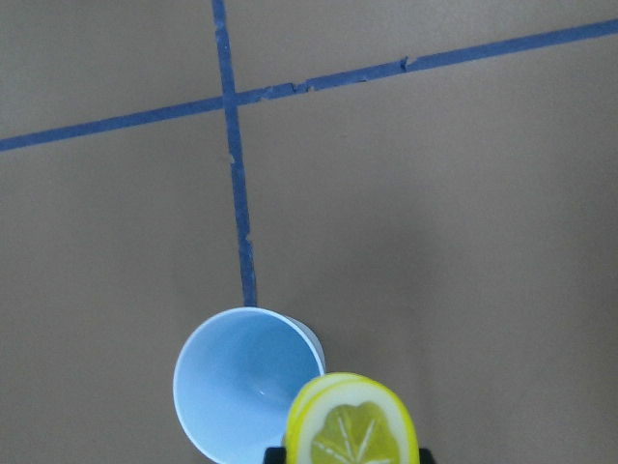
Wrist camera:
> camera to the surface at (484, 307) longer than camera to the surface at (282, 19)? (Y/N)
N.
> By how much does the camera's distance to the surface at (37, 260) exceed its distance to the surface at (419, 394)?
5.2 cm.
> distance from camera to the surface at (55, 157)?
34.5 cm.
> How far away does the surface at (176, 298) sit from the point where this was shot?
31.7 cm.
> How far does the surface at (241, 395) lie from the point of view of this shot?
27.4 cm.
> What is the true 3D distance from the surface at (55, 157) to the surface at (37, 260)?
8.0 cm.
